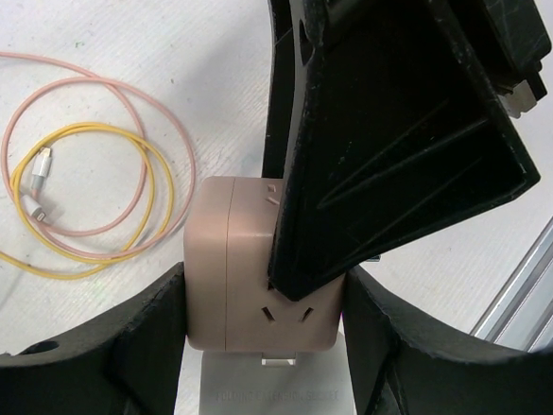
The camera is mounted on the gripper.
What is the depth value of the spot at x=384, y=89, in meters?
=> 0.084 m
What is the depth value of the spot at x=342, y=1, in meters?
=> 0.069 m
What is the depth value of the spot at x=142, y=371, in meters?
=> 0.087 m
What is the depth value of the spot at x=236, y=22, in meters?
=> 0.283 m
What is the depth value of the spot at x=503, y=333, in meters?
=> 0.296 m
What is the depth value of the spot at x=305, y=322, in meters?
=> 0.132 m
